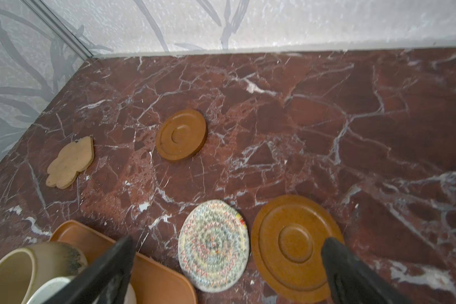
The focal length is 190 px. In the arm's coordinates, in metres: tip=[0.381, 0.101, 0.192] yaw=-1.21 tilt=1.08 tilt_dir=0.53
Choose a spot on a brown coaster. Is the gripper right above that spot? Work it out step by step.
Brown coaster: at (292, 226)
Going straight down, the gripper lands at: (265, 259)
Offset right in the image ~ 0.039 m
Offset up in the image ~ 0.035 m
Image right, in the arm's axes = (cos(yaw), sin(yaw)) = (cos(-1.21), sin(-1.21)) = (0.353, -0.936)
Image up, in the arm's axes = (-sin(yaw), cos(yaw)) = (0.936, 0.353)
Move = offset right * image right + offset up * image up = 0.039 * (0.353, -0.936) + 0.035 * (0.936, 0.353) = (0.047, -0.024) m
Goal = tip + move = (0.381, 0.101) + (0.047, -0.024) = (0.428, 0.077) m
Length of the move = sqrt(0.047**2 + (-0.024)**2) = 0.053 m
Lined up (within 0.02 m)? 0.053 >= 0.02, so no
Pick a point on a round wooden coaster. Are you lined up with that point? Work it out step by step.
Round wooden coaster: at (180, 138)
Going straight down, the gripper lands at: (265, 259)
Offset right in the image ~ -0.141 m
Offset up in the image ~ 0.194 m
Image right, in the arm's axes = (cos(yaw), sin(yaw)) = (cos(-1.21), sin(-1.21)) = (0.353, -0.936)
Image up, in the arm's axes = (-sin(yaw), cos(yaw)) = (0.936, 0.353)
Move = offset right * image right + offset up * image up = -0.141 * (0.353, -0.936) + 0.194 * (0.936, 0.353) = (0.132, 0.200) m
Goal = tip + move = (0.381, 0.101) + (0.132, 0.200) = (0.513, 0.301) m
Length of the move = sqrt(0.132**2 + 0.200**2) = 0.240 m
Lined up (within 0.02 m)? 0.240 >= 0.02, so no
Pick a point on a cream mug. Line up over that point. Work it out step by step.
Cream mug: at (39, 266)
Going straight down, the gripper lands at: (265, 259)
Offset right in the image ~ -0.269 m
Offset up in the image ~ -0.003 m
Image right, in the arm's axes = (cos(yaw), sin(yaw)) = (cos(-1.21), sin(-1.21)) = (0.353, -0.936)
Image up, in the arm's axes = (-sin(yaw), cos(yaw)) = (0.936, 0.353)
Move = offset right * image right + offset up * image up = -0.269 * (0.353, -0.936) + (-0.003) * (0.936, 0.353) = (-0.098, 0.251) m
Goal = tip + move = (0.381, 0.101) + (-0.098, 0.251) = (0.283, 0.352) m
Length of the move = sqrt((-0.098)**2 + 0.251**2) = 0.269 m
Lined up already (within 0.02 m)? 0.269 >= 0.02, so no
